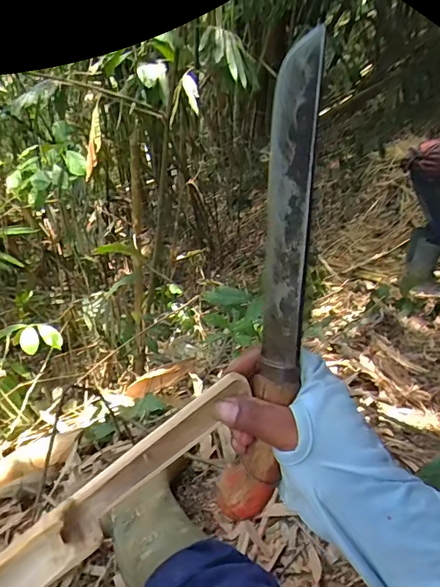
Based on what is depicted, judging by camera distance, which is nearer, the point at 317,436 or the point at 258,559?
the point at 317,436

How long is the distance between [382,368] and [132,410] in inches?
32.30

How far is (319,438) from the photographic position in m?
0.289

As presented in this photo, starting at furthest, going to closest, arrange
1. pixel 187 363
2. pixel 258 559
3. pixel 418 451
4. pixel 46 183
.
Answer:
pixel 46 183
pixel 187 363
pixel 418 451
pixel 258 559

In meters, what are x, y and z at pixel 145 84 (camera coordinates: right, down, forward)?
(-0.393, -1.099, 2.381)

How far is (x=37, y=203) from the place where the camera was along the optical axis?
2.538 meters

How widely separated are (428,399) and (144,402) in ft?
2.877

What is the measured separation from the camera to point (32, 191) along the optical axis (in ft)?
8.215

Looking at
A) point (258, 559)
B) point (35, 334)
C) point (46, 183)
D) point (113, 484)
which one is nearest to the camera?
point (113, 484)

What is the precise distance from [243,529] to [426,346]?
1180 millimetres

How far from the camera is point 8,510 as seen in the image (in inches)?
40.88

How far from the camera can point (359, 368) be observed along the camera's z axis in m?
1.376

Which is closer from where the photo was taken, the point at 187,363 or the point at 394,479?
the point at 394,479

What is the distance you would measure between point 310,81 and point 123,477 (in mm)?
294

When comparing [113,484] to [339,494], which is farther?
[113,484]

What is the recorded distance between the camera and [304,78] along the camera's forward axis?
0.295 metres

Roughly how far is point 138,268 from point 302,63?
2.586 metres

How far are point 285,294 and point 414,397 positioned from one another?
1116mm

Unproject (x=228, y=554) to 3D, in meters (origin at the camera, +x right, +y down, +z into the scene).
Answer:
(0.012, 0.369, 0.642)

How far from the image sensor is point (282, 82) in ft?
1.021

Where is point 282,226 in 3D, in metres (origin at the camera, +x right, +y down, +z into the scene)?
(0.043, -0.046, 0.313)

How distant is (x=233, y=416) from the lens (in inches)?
12.13

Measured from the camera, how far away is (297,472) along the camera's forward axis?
292 mm
